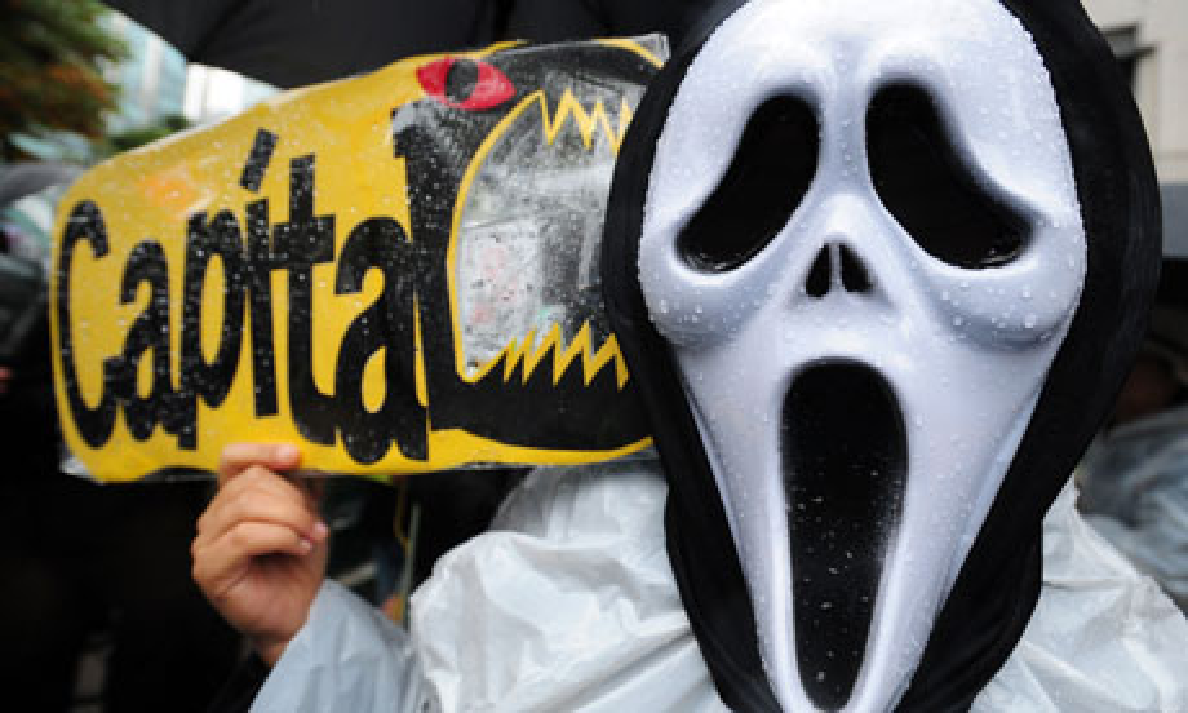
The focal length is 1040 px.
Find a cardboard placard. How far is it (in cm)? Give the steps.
Pixel: (360, 272)
Endpoints: (55, 355), (603, 210)
Span in pixels = sqrt((603 - 55)^2 + (355 - 210)^2) = 567 px
Real span: about 38.0 cm
Distance from the camera = focal length * real span / span in pixels = 1040 * 38.0 / 567 = 69.7 cm
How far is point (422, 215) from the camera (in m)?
0.684
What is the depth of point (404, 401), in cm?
67.8
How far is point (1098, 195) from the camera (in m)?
0.521
